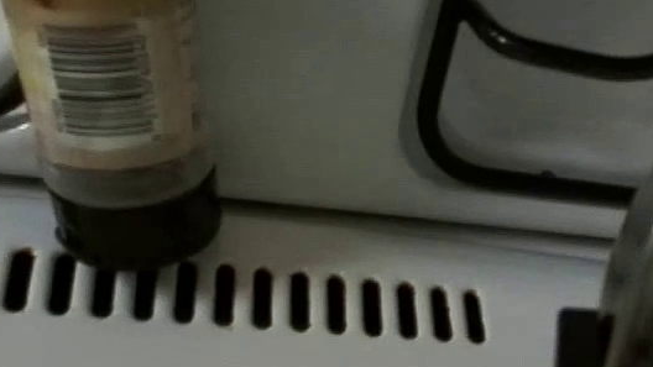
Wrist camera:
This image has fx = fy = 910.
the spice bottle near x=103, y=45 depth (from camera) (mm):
214
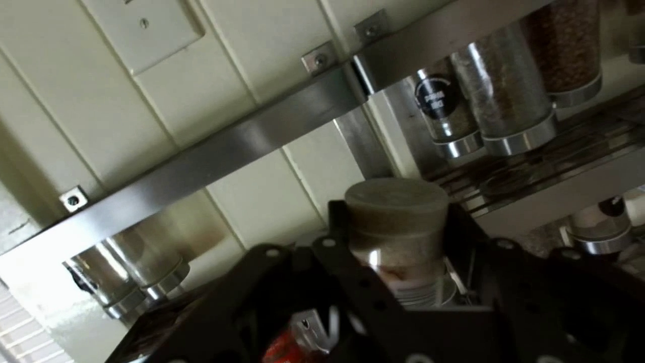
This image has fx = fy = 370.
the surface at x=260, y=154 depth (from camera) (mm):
247
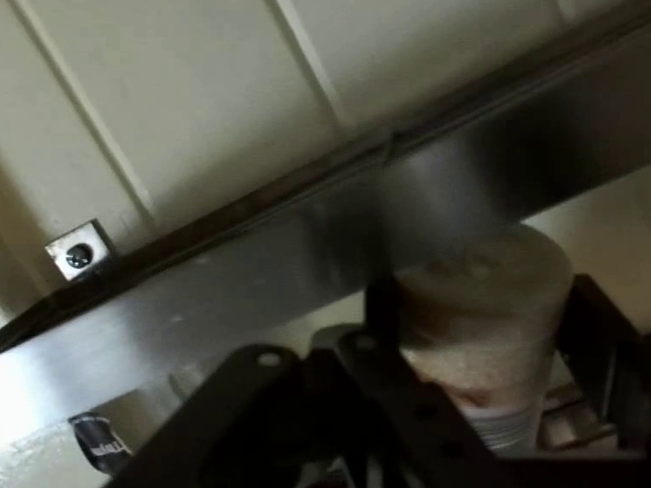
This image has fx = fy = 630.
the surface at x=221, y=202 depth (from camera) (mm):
240
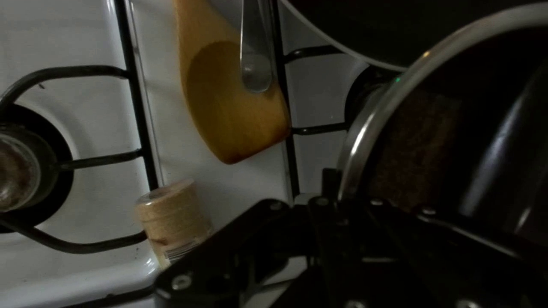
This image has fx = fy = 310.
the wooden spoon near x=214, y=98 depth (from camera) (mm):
231
